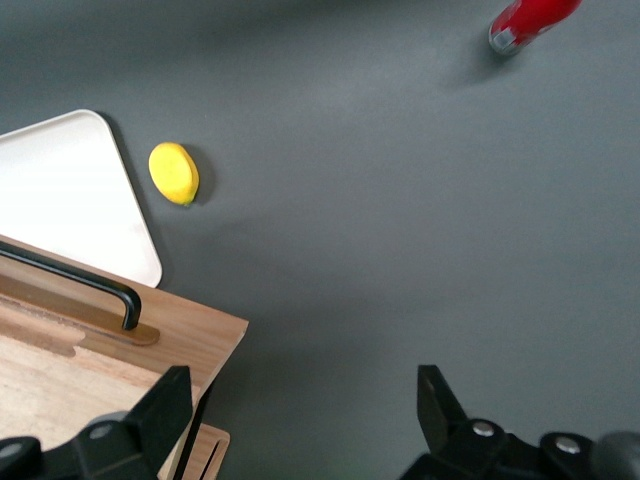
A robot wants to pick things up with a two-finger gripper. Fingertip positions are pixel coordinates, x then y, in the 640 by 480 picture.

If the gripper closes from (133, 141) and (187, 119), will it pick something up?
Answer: No

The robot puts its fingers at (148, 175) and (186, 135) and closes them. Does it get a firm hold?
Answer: Yes

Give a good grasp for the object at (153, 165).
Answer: [[158, 195], [211, 173]]

